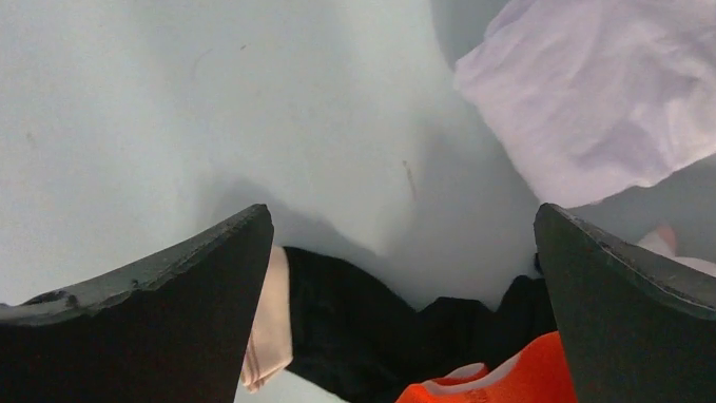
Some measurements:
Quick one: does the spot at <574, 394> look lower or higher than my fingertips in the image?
lower
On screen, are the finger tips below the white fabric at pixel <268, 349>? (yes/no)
no
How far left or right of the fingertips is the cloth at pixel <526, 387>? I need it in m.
right: 0.054 m
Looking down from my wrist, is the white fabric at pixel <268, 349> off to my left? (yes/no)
yes
